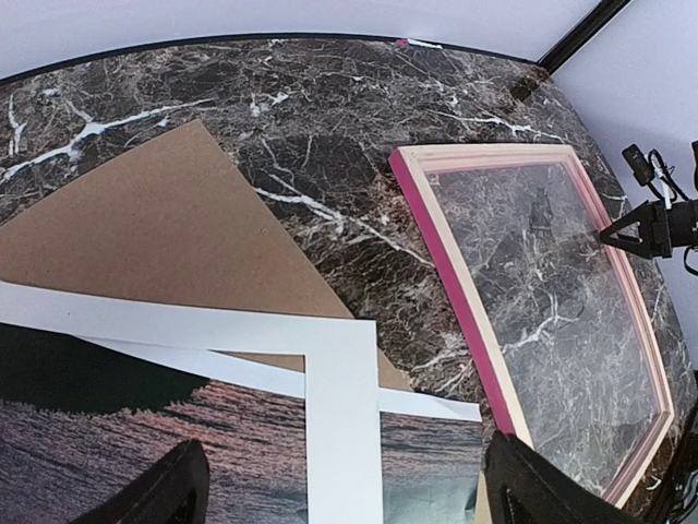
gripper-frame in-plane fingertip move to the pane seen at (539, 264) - 206 mm to the right, 59 mm down
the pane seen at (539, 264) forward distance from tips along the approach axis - 263 mm
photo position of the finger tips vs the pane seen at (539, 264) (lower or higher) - lower
